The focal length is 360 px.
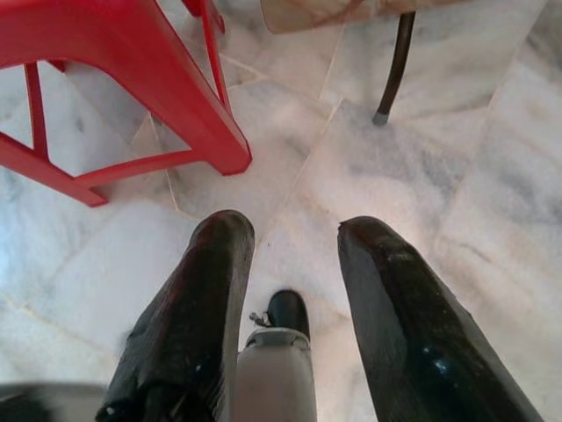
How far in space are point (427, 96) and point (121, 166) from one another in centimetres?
57.4

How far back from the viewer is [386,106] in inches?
24.93

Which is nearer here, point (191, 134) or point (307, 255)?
point (191, 134)

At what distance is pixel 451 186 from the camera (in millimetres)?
660

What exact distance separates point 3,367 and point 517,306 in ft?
3.136

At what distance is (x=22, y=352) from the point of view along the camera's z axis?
0.667 meters

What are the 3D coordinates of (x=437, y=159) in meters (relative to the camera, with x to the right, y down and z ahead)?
(0.297, -0.088, 0.668)

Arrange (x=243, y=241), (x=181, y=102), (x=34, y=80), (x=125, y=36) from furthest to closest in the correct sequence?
(x=34, y=80)
(x=181, y=102)
(x=125, y=36)
(x=243, y=241)

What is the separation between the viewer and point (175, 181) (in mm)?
690

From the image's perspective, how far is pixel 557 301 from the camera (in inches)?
24.67

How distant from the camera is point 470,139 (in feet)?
2.198

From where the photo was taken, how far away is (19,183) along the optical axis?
0.707m

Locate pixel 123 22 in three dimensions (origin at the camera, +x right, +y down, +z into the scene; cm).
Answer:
(-13.2, -15.4, 29.5)

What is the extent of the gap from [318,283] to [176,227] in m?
0.290

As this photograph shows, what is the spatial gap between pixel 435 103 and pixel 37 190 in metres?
0.806

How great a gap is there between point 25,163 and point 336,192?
19.45 inches

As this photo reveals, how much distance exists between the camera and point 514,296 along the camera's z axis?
24.85 inches

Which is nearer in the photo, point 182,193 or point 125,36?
point 125,36

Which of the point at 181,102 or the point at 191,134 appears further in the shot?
the point at 191,134

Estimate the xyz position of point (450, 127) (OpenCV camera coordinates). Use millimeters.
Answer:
(326, -150, 675)

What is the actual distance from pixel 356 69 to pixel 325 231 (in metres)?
0.327

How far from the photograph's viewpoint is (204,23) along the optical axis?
60.9 centimetres

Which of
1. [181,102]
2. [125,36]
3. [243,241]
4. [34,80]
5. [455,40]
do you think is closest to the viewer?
[243,241]
